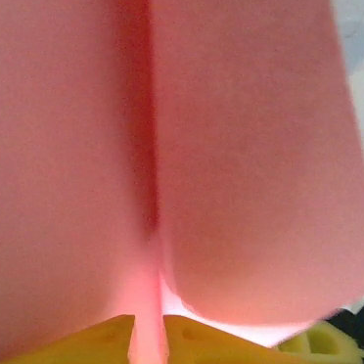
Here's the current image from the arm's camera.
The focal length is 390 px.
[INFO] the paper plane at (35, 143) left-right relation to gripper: left
